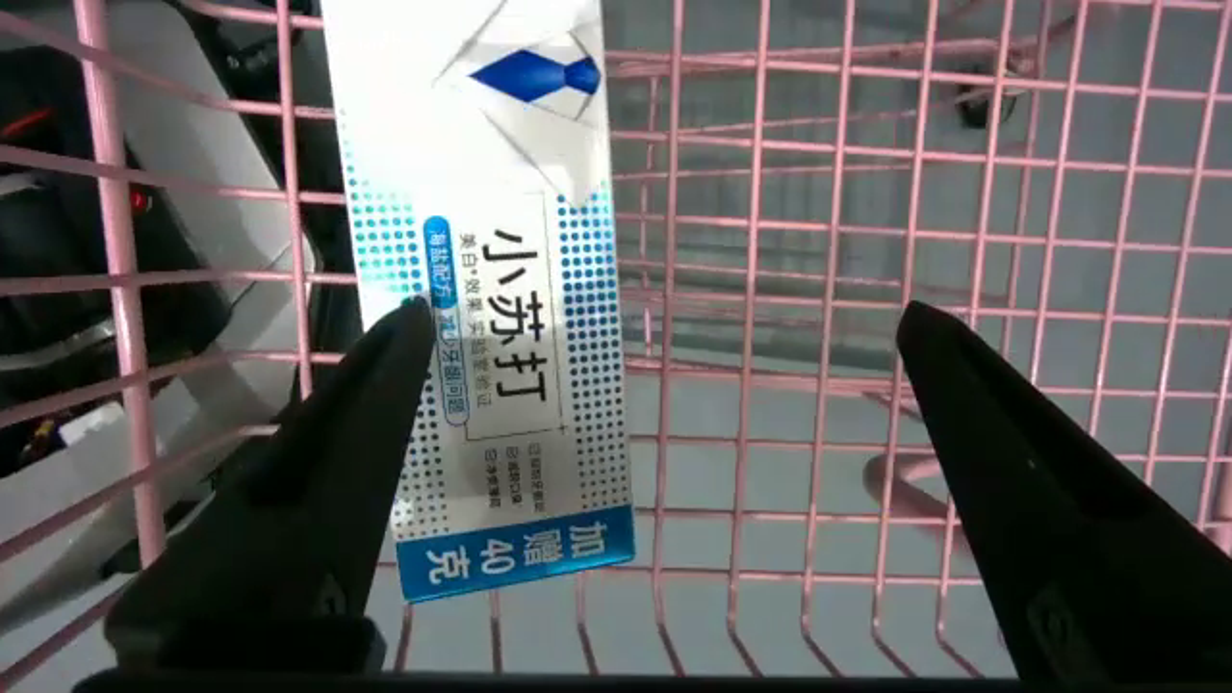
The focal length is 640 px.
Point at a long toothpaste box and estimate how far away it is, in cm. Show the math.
Location: (468, 77)
Edges: (363, 302), (617, 270)
Apparent size = √((617 − 363)² + (302 − 270)²) = 256 px
Real size ≈ 6.3 cm
Depth = focal length × real size / apparent size = 640 × 6.3 / 256 = 15.8 cm
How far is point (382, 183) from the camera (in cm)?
14.6
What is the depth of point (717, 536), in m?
0.846
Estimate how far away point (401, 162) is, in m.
0.147
